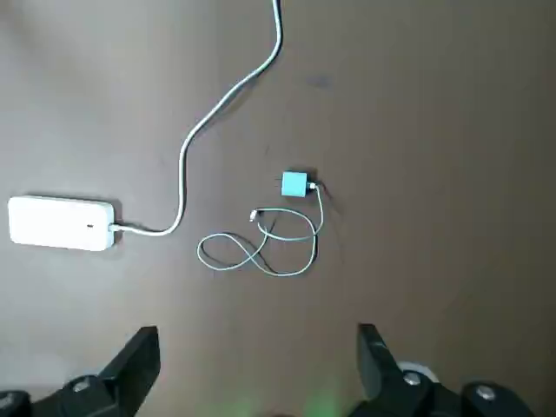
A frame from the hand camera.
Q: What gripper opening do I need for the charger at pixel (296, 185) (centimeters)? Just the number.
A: 4.9
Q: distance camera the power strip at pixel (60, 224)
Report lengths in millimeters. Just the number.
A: 612
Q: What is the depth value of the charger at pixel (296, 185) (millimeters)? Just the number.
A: 591
